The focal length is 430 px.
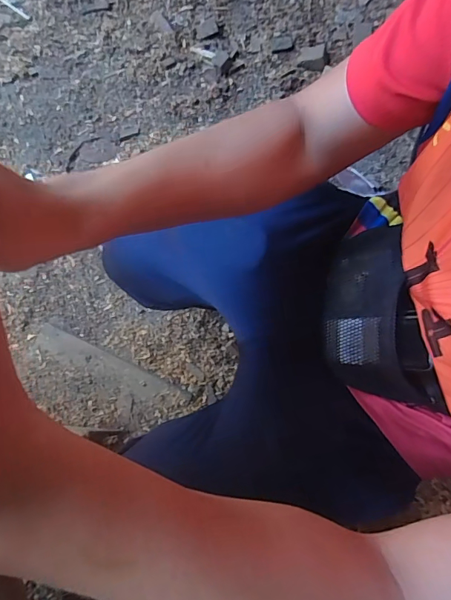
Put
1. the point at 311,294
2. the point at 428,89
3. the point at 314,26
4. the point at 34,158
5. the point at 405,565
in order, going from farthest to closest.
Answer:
the point at 314,26
the point at 34,158
the point at 311,294
the point at 428,89
the point at 405,565

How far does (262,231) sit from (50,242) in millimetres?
310

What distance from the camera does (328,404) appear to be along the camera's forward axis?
0.465 meters

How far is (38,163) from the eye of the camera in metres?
0.933

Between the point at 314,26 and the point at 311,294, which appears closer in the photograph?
the point at 311,294

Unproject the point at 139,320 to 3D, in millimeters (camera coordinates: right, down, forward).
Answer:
(-170, 40, 861)

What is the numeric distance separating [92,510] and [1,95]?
1.055m

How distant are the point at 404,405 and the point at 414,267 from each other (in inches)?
7.64

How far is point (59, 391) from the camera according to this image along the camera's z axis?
2.625 ft

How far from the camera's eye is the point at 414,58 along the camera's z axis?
28.0 centimetres

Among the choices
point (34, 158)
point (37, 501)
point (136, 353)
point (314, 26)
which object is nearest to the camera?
point (37, 501)

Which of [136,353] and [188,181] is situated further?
[136,353]

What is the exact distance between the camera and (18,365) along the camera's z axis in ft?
2.673

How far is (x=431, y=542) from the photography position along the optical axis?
24.2cm

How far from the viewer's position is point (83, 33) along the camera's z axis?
1029 millimetres

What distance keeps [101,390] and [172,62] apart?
0.762 meters

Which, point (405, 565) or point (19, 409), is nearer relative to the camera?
point (19, 409)

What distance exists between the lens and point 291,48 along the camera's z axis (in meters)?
1.052

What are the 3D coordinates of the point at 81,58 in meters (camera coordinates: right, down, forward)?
(-0.333, -0.563, 1.009)

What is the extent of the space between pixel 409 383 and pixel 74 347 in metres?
0.603

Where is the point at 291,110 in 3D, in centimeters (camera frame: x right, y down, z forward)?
(5.4, -15.7, 35.9)

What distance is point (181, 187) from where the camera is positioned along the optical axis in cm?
32.0

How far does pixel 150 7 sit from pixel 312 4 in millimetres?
413
